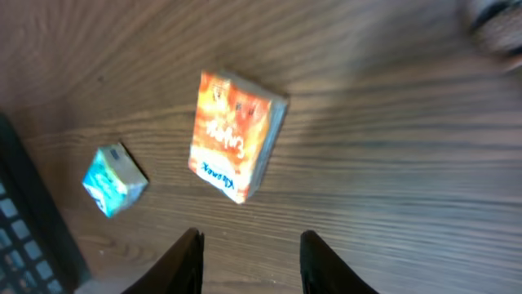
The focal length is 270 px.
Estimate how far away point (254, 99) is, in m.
0.147
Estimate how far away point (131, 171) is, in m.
0.263
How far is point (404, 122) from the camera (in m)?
0.139
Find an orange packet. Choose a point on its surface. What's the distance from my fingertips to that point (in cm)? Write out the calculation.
Where the fingertips would meet: at (258, 243), depth: about 9.5 cm
Orange packet: at (235, 135), depth: about 16.0 cm
Ahead = object depth - fingertip depth = 16.0 - 9.5 = 6.5 cm
Right of the fingertips: about -1.4 cm
Down from the fingertips: about -4.1 cm
Straight-line distance = sqrt(ahead^2 + right^2 + down^2) = sqrt(6.5^2 + (-1.4)^2 + (-4.1)^2) = 7.8 cm
